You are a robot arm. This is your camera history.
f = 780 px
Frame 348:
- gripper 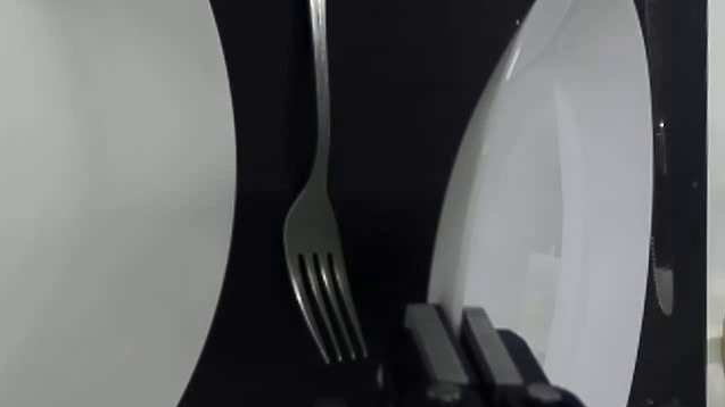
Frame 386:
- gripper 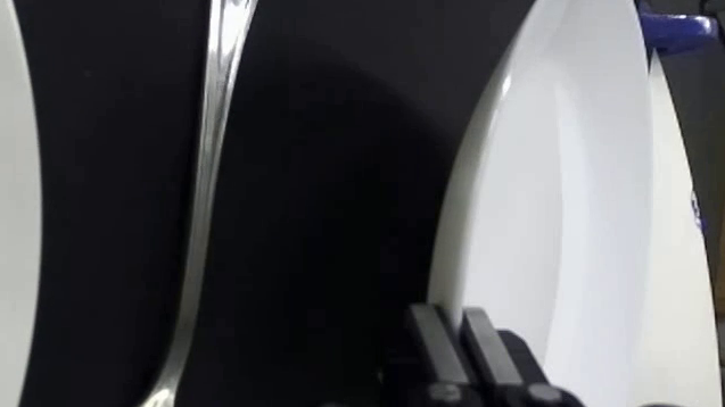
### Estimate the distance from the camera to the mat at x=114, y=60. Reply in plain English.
The mat at x=114, y=60 is at a depth of 16.8 centimetres.

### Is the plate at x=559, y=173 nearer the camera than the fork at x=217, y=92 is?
no

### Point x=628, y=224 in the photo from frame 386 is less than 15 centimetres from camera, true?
no

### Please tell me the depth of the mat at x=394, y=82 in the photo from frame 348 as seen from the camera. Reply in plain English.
Relative to the camera, the mat at x=394, y=82 in the photo from frame 348 sits at a depth of 30.0 centimetres.

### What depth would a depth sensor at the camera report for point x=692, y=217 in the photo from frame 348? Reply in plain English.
Relative to the camera, point x=692, y=217 in the photo from frame 348 sits at a depth of 47.8 centimetres.

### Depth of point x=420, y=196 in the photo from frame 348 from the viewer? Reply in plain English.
From the lens, point x=420, y=196 in the photo from frame 348 is about 30.9 centimetres away.

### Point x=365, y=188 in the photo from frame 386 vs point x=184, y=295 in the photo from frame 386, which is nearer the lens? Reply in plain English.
Measured from the camera, the closer of point x=365, y=188 in the photo from frame 386 and point x=184, y=295 in the photo from frame 386 is point x=184, y=295 in the photo from frame 386.

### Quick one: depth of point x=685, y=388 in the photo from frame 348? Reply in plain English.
Looking through the camera, point x=685, y=388 in the photo from frame 348 is about 47.0 centimetres away.

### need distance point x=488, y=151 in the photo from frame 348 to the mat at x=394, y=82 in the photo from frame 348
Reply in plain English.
The distance separating point x=488, y=151 in the photo from frame 348 and the mat at x=394, y=82 in the photo from frame 348 is roughly 12.3 centimetres.

